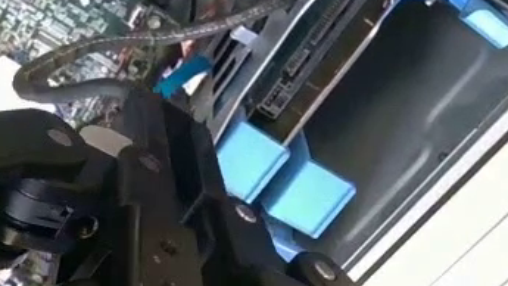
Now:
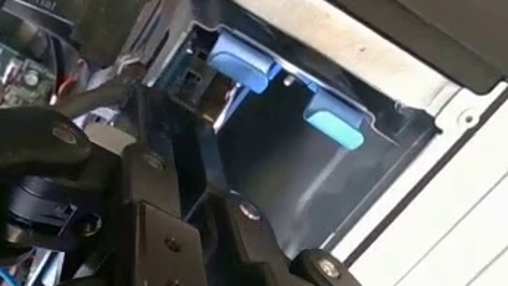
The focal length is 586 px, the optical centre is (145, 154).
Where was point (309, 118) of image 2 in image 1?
[466, 18]
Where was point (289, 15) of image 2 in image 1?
out of view
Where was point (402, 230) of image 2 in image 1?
[493, 185]
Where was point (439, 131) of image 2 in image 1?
out of view
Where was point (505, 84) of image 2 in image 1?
out of view
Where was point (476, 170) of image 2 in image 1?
out of view
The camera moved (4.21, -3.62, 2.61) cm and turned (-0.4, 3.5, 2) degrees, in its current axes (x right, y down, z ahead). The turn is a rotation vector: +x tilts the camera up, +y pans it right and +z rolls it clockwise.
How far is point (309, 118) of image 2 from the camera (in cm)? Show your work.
Match in image 1: (466, 18)
Lens distortion: small
Corrected for the turn = (466, 18) rotated by (0.4, -3.5, -2) degrees = (417, 8)
Parallax in y = 8 - 118 = -110 px
Pixels from centre = 8 - 154 = -146 px
Depth = (focal length × move down - pixels from centre × move ahead) / parallax = (586 × (-3.62) - (-146) × 2.61) / (-110) = (-2121.32 - (-381.06)) / (-110) = -1740.26 / (-110) = 15.8 cm
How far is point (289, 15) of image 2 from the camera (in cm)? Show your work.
Match in image 1: out of view, so can't triangulate
Depth ≈ 13.4 cm
